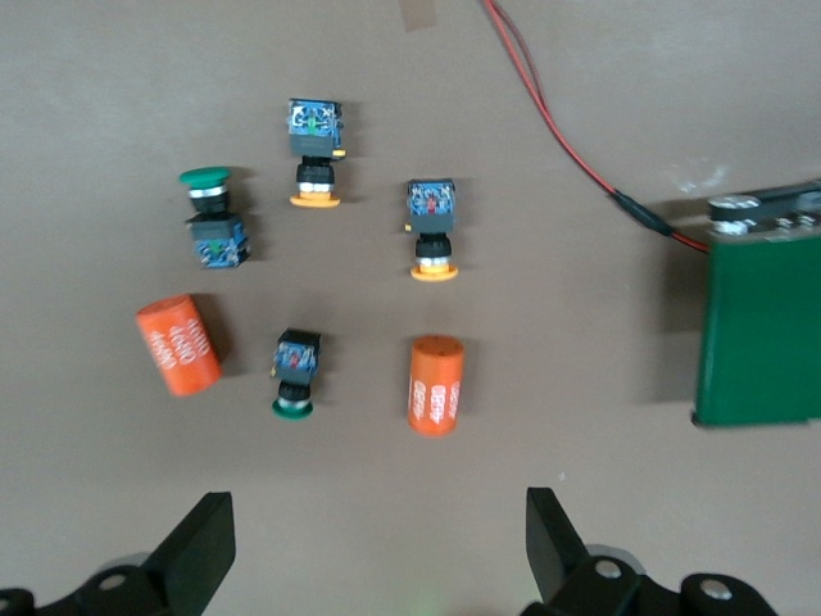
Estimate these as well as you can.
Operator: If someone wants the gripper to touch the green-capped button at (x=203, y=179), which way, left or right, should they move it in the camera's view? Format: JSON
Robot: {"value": "left"}
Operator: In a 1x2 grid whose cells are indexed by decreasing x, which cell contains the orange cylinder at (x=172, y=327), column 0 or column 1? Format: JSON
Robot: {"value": "column 1"}
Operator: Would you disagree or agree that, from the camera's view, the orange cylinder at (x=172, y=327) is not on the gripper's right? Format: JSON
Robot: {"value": "agree"}
